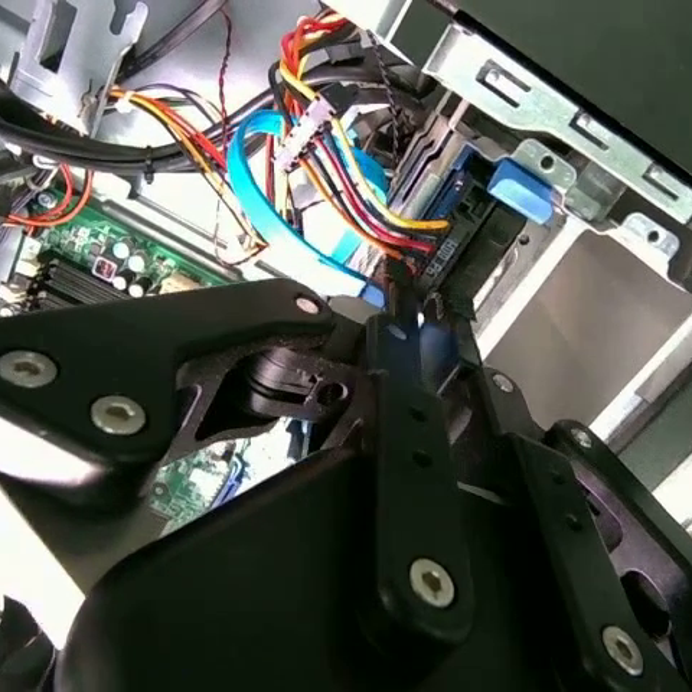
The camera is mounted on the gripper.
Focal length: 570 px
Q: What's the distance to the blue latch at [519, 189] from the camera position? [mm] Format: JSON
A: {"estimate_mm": 144}
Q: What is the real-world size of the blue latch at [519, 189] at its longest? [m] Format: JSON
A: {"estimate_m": 0.018}
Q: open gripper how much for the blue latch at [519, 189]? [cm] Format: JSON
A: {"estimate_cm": 1.1}
